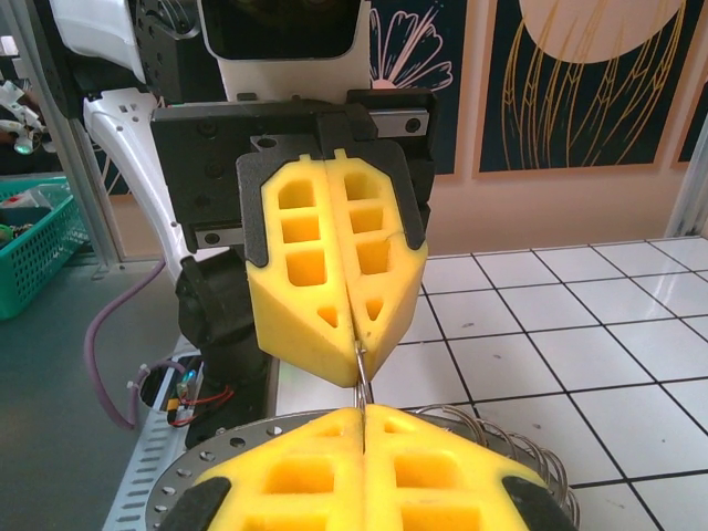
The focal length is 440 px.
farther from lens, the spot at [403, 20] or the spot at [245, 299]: The spot at [403, 20]
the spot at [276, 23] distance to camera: 12.4 cm
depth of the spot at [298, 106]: 14.9 cm
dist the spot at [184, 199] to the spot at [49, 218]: 61.8 cm
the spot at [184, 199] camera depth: 15.5 cm
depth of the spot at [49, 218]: 63.4 cm
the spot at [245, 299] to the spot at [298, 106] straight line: 27.5 cm
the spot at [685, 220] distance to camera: 78.7 cm
